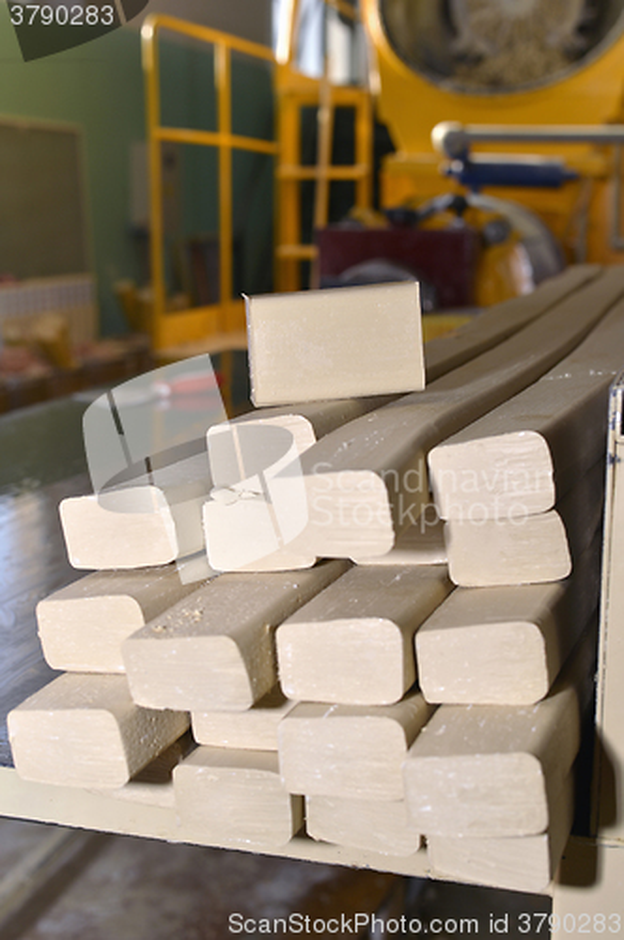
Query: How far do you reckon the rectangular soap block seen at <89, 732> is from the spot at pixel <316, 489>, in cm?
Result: 22.7 centimeters
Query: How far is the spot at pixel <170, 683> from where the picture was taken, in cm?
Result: 94.8 centimeters
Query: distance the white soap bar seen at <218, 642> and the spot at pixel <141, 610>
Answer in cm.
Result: 9.0 centimeters
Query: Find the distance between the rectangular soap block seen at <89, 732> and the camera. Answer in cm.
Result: 97.8 centimeters
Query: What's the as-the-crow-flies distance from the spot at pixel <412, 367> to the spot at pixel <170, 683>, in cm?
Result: 27.0 centimeters
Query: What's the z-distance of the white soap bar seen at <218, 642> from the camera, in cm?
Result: 92.6 centimeters
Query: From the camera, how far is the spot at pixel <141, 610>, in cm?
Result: 99.6 centimeters
